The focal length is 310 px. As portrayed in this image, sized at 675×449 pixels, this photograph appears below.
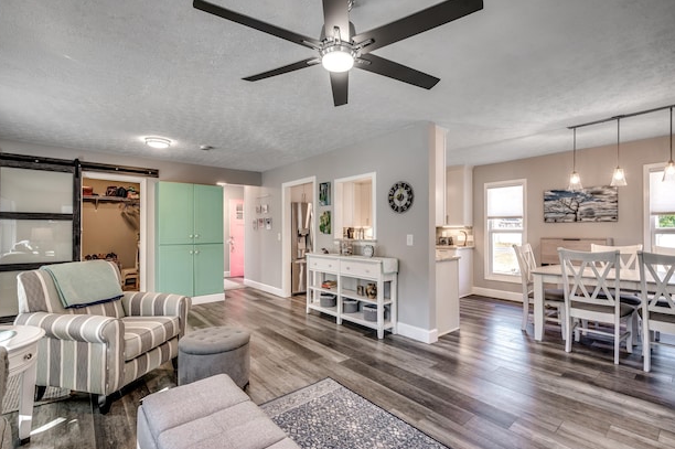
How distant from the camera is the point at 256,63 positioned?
2322 mm

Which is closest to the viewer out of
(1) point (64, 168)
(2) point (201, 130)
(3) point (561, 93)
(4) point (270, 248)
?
(3) point (561, 93)

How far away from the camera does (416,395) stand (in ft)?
8.13

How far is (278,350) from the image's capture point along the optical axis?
11.2ft

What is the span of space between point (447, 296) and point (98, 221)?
689 centimetres

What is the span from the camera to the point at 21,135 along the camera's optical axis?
408cm

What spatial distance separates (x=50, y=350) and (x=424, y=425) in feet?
9.02

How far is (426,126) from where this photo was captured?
362 cm

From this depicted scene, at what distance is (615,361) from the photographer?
9.89 feet

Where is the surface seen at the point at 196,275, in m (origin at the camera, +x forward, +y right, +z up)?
(5.63, -2.53, -0.91)

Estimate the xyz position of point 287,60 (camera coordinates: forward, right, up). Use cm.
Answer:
(230, -37, 121)

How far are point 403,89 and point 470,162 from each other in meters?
3.78

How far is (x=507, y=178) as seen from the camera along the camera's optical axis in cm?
583

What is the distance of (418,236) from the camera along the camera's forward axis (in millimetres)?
3718

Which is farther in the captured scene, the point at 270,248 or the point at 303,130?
the point at 270,248

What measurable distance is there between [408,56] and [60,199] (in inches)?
208

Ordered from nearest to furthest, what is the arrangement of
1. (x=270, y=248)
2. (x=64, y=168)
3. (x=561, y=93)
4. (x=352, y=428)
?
(x=352, y=428)
(x=561, y=93)
(x=64, y=168)
(x=270, y=248)

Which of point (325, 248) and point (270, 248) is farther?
point (270, 248)

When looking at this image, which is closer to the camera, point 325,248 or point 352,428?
point 352,428

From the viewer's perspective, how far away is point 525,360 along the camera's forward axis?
3139 millimetres

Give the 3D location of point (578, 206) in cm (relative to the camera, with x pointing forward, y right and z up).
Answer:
(502, 386, 28)

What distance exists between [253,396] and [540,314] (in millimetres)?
3286

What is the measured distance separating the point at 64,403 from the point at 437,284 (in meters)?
3.61
